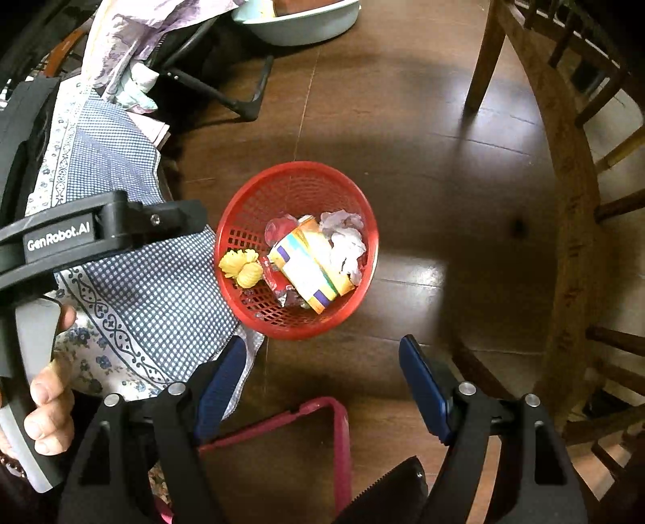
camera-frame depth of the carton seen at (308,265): 31 centimeters
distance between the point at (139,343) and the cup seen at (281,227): 25 centimeters
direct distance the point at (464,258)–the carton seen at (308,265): 28 centimeters
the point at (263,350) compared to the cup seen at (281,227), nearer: the cup seen at (281,227)
